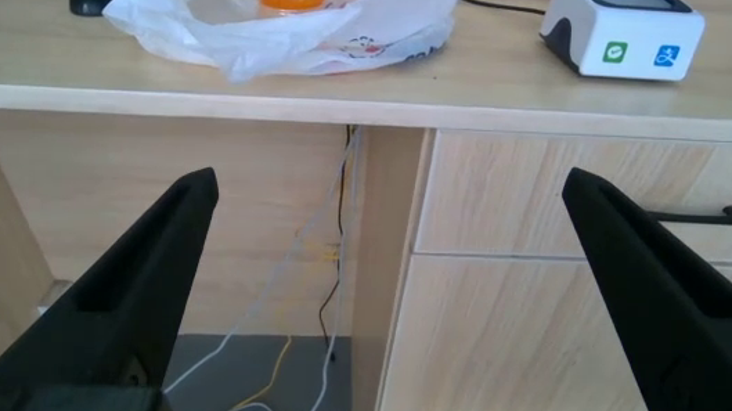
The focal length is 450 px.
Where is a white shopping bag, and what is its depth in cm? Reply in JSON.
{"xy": [184, 6], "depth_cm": 29.1}
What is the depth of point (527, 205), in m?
0.399
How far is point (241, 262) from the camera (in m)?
1.091
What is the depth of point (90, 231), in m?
1.037
